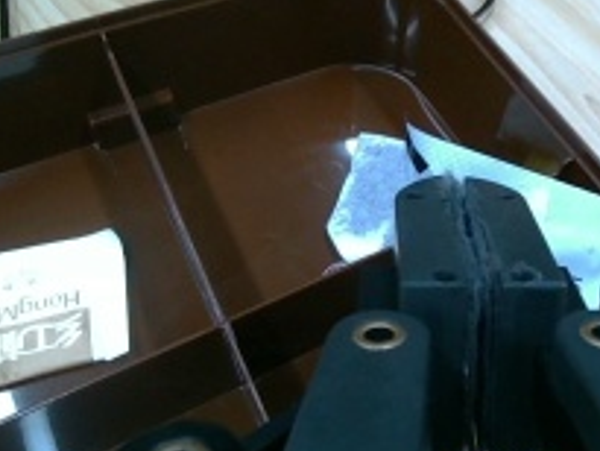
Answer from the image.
Judging by depth only, is point (507, 273) nearer to the viewer than point (297, 206)?
Answer: yes
Please compare point (200, 352) and point (428, 57) and say which is nearer to the camera.
Answer: point (200, 352)
Can you tell how far point (10, 51) is from the camera (metres)?
Answer: 0.235 m
Can you tell how far point (352, 197) is from the camera (metres)?
Answer: 0.254 m
Give the depth of point (162, 282) relative to the camera. In metres, please.
Answer: 0.246 m
Length of the straight line joining point (352, 197) and point (10, 51) (metres)?
Answer: 0.132 m
